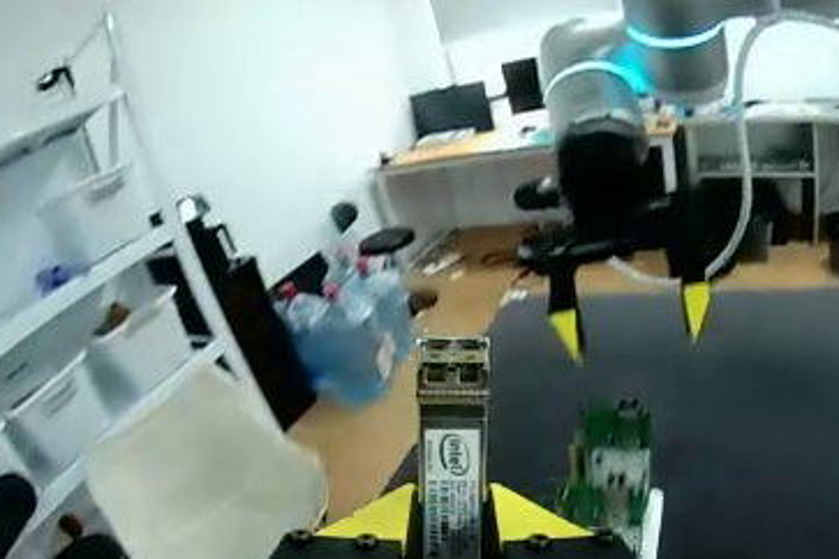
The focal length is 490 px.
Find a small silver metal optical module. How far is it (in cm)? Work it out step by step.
Position in the image: (451, 465)
Edges: (419, 463), (486, 463)
Size in the image = 486 - 419 = 67 px
True size ≈ 1.6 cm
Distance = focal length · true size / size in the image = 490 · 1.6 / 67 = 11.7 cm
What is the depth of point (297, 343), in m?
2.032
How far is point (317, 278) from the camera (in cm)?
259.5
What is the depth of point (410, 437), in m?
1.757
